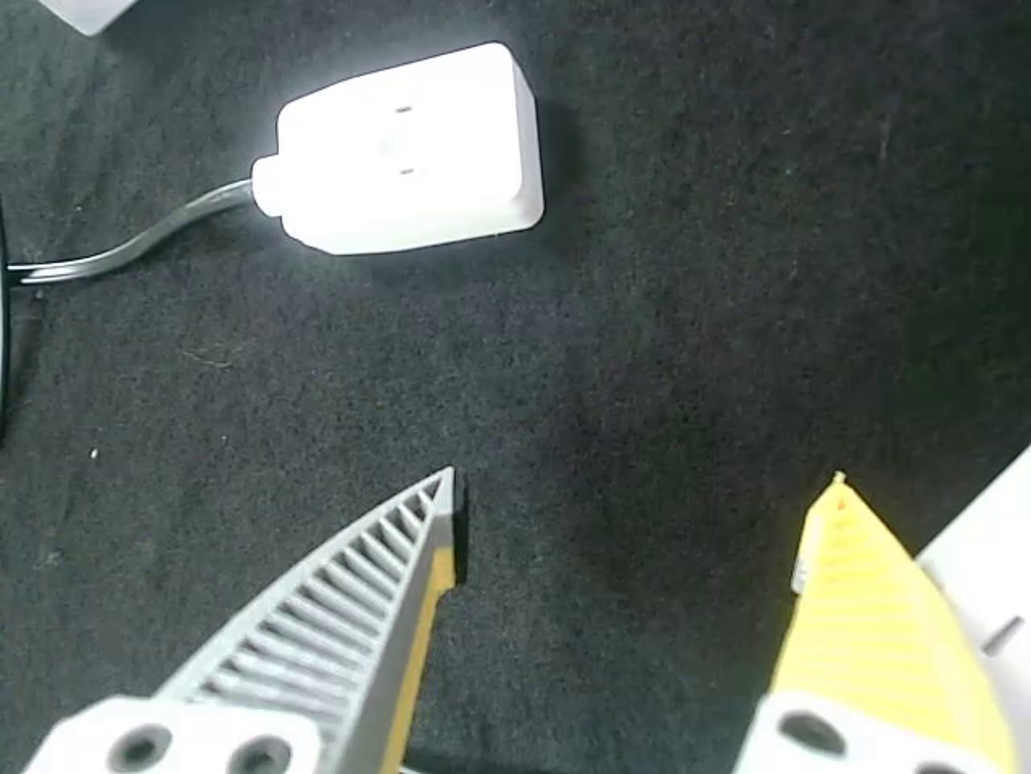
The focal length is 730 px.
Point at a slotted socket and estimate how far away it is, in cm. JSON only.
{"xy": [405, 152], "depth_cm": 11.6}
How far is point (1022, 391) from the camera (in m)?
0.103
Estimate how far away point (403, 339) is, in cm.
13.4
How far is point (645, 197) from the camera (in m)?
0.122
